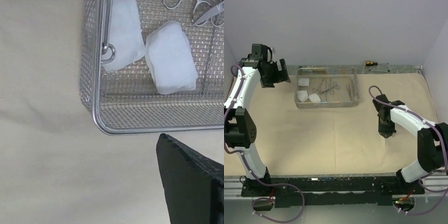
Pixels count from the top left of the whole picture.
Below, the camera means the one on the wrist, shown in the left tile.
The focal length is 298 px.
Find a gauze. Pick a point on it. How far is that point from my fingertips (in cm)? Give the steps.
Where the fingertips would meet: at (73, 138), depth ≈ 14.9 cm
Gauze: at (170, 58), depth ≈ 32.4 cm
Ahead = object depth - fingertip depth = 32.4 - 14.9 = 17.5 cm
Right of the fingertips ≈ 9.9 cm
Down from the fingertips ≈ -6.7 cm
Distance = √(ahead² + right² + down²) = √(17.5² + 9.9² + (-6.7)²) = 21.2 cm
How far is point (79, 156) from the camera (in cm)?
34.8
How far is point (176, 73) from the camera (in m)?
0.331
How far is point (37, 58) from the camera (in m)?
0.299
